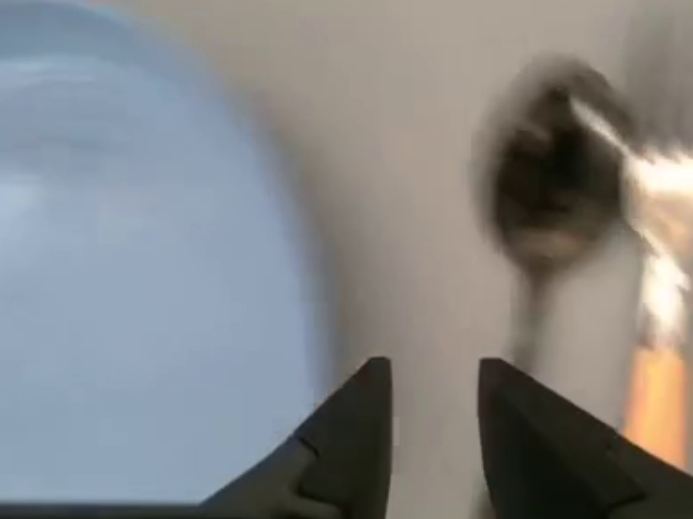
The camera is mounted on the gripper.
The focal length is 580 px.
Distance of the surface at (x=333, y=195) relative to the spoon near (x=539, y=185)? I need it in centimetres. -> 6.1
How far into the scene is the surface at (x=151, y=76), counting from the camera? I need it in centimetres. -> 20.9
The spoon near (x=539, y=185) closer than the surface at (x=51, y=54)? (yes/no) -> yes
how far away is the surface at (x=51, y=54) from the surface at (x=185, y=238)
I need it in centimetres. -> 9.4
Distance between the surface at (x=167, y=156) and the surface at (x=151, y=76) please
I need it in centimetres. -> 3.0
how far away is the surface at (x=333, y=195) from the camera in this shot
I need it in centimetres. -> 18.0
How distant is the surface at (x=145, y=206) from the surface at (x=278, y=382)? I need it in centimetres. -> 7.7
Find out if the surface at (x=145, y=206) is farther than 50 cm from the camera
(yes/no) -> no
